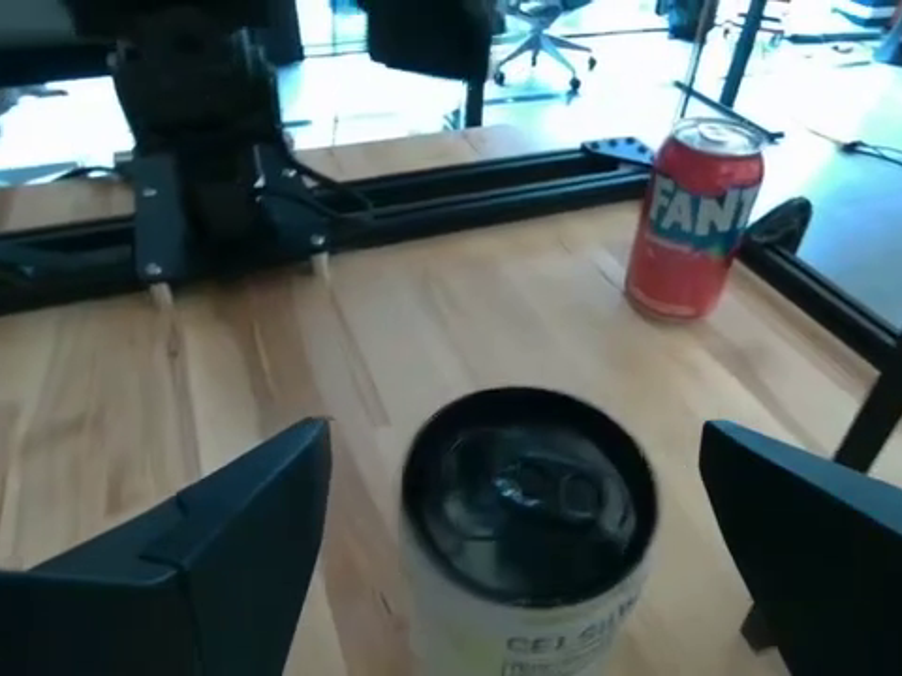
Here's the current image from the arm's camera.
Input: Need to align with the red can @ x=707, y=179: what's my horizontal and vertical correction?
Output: 12.2cm to the right and 2.0cm up to line up with the red can @ x=707, y=179.
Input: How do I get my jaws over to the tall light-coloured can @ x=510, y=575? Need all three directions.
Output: Head 0.3cm to the left, 2.7cm down and 0.3cm back.
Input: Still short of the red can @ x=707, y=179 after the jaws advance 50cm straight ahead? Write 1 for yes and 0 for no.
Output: 0
